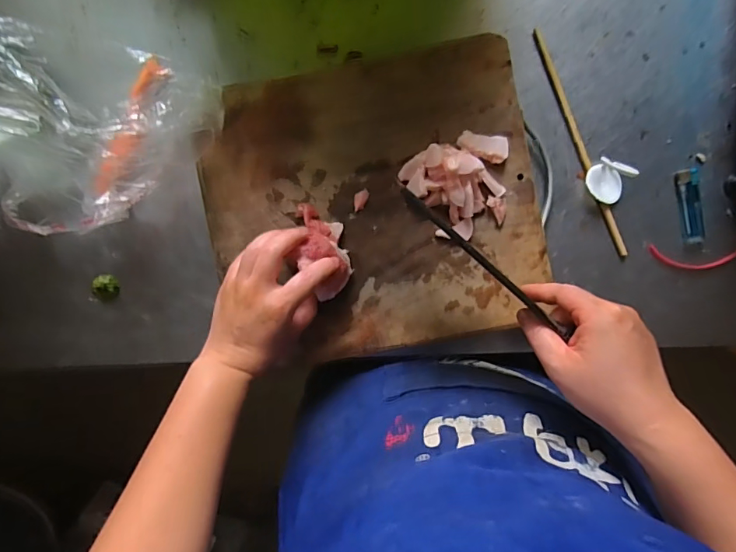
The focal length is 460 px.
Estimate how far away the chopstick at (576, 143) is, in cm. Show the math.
Edge pixels: (532, 30), (623, 258)
Actual size ≈ 27.2 cm
Apparent size = √((623 − 532)² + (258 − 30)²) = 245 px
Depth = focal length × actual size / apparent size = 460 × 27.2 / 245 = 51.1 cm
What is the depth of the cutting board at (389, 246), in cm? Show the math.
Edge pixels: (213, 249), (534, 186)
Actual size ≈ 34.8 cm
Apparent size = √((534 − 213)² + (249 − 186)²) = 327 px
Depth = focal length × actual size / apparent size = 460 × 34.8 / 327 = 49.0 cm
